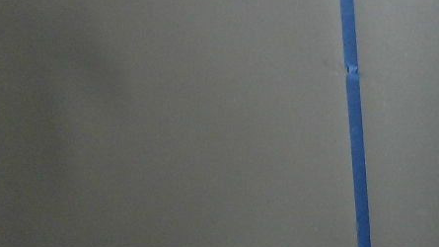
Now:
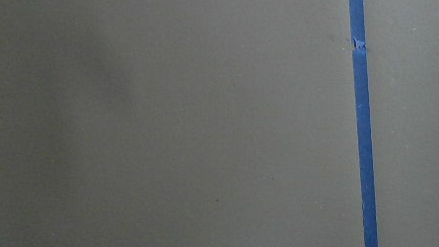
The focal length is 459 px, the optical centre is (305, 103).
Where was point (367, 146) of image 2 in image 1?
[361, 169]
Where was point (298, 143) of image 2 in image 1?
[293, 166]
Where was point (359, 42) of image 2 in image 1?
[352, 68]
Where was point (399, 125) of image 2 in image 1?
[391, 148]
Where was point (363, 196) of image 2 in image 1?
[357, 217]
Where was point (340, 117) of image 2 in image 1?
[334, 140]
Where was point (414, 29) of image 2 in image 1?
[406, 54]
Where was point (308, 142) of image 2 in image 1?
[303, 165]
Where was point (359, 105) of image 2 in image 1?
[353, 128]
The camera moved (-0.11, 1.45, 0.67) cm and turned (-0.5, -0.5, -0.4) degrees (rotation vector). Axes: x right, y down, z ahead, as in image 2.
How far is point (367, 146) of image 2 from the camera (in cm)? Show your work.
Match in image 1: (361, 169)
Lens distortion: small
Corrected for the turn = (361, 169) rotated by (0.5, 0.5, 0.4) degrees = (365, 165)
Shift in y = 165 − 146 = 19 px
Pixels from centre = 165 − 103 = 62 px
Depth = (focal length × move down − pixels from centre × move ahead) ÷ shift = (459 × 1.45 − 62 × 0.67) ÷ 19 = (665.55 − 41.54) ÷ 19 = 624.01 ÷ 19 = 32.8 cm
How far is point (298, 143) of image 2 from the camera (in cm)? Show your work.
Match in image 1: (293, 166)
Lens distortion: small
Corrected for the turn = (293, 166) rotated by (0.5, 0.5, 0.4) degrees = (297, 162)
Shift in y = 162 − 143 = 19 px
Pixels from centre = 162 − 103 = 59 px
Depth = (focal length × move down − pixels from centre × move ahead) ÷ shift = (459 × 1.45 − 59 × 0.67) ÷ 19 = (665.55 − 39.53) ÷ 19 = 626.02 ÷ 19 = 32.9 cm
